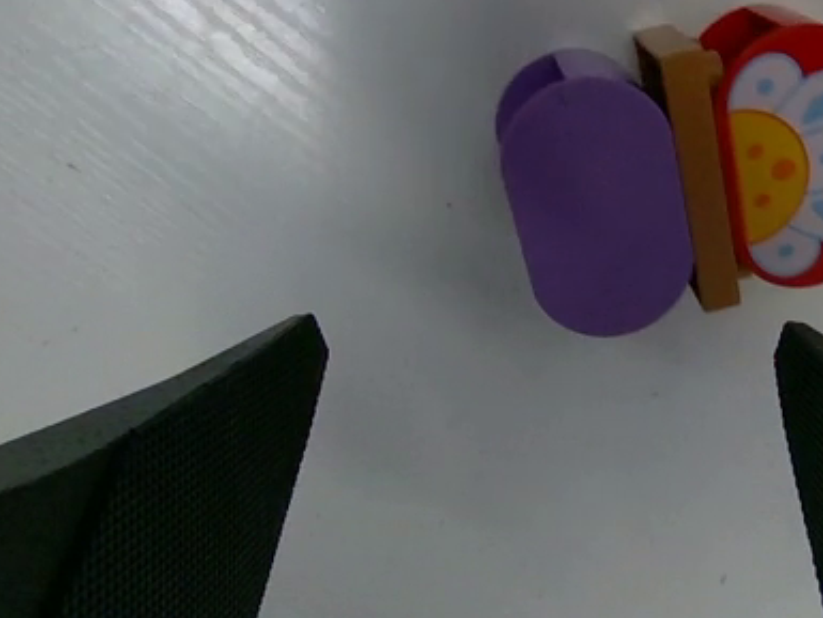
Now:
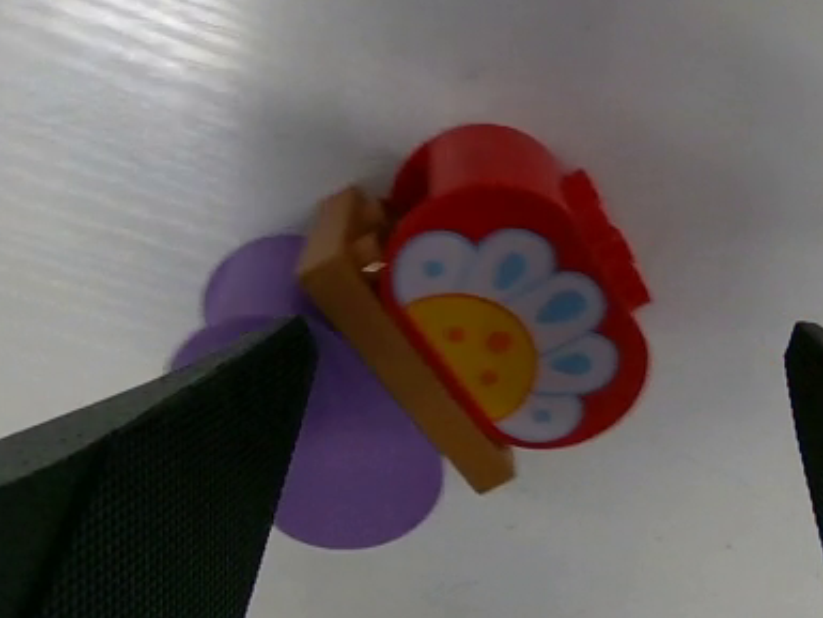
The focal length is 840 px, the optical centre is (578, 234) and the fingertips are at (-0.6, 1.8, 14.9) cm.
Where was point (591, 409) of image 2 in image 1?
out of view
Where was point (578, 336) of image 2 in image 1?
out of view
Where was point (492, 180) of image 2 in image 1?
out of view
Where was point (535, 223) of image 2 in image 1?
out of view
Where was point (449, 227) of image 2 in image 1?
[792, 54]
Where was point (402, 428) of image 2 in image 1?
[678, 228]
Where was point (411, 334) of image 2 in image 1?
[723, 141]
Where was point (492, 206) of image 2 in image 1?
out of view
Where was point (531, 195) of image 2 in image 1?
out of view
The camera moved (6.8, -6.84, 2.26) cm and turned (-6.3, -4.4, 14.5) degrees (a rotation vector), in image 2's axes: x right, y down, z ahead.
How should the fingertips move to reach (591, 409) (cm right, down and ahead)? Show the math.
Same point in image 1: out of view, so can't triangulate
Depth ≈ 17.0 cm
Right of the camera = (x - centre x) · depth / focal length = (591 - 578) · 17.0 / 840 = 0.3 cm
Down from the camera = (y - centre y) · depth / focal length = (409 - 234) · 17.0 / 840 = 3.5 cm
From the fingertips = (right, down, depth) - fingertips = (0.3, 3.5, 17.0) - (-0.6, 1.8, 14.9) = (0.9, 1.7, 2.1) cm
Between the fingers? no
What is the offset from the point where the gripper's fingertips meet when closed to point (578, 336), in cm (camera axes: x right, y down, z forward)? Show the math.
Same point in image 1: out of view, so can't triangulate
Depth ≈ 16.2 cm
Right of the camera = (x - centre x) · depth / focal length = (578 - 578) · 16.2 / 840 = 0.0 cm
Down from the camera = (y - centre y) · depth / focal length = (336 - 234) · 16.2 / 840 = 2.0 cm
From the fingertips = (right, down, depth) - fingertips = (0.0, 2.0, 16.2) - (-0.6, 1.8, 14.9) = (0.6, 0.2, 1.3) cm
Between the fingers? maybe
